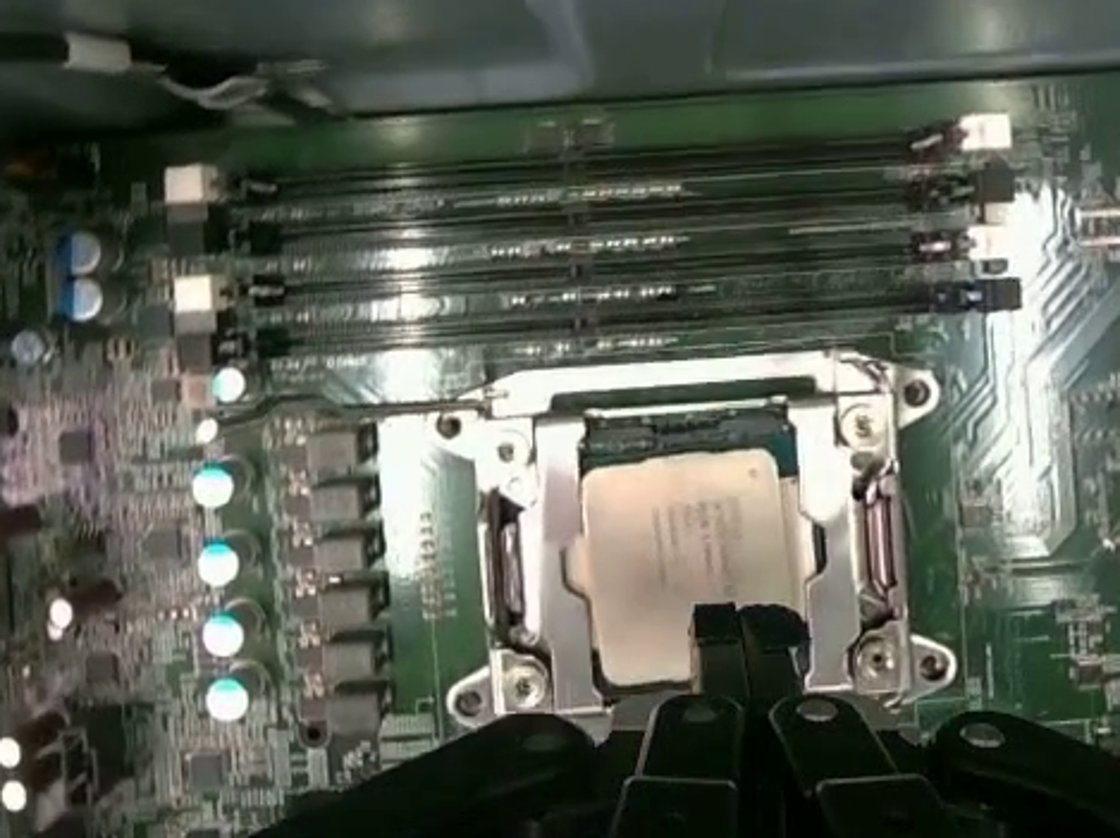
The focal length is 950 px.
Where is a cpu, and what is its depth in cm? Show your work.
Pixel: (688, 526)
Opposite edges: (571, 590), (800, 541)
Size in pixels = √((800 - 571)² + (590 - 541)²) = 234 px
Real size ≈ 4.5 cm
Distance = focal length × real size / size in pixels = 950 × 4.5 / 234 = 18.3 cm
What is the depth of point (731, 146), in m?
0.19
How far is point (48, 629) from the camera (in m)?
0.18
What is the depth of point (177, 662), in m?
0.19
